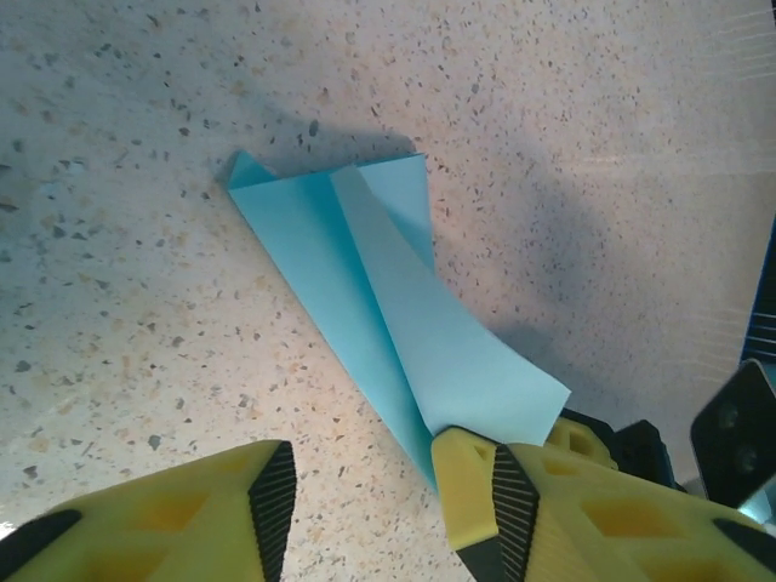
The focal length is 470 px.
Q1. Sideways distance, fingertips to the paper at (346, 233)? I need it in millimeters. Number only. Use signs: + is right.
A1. -17

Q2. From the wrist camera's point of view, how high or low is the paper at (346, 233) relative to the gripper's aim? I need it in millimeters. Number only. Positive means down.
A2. -18

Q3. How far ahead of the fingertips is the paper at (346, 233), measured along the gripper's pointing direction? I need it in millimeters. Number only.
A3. 82

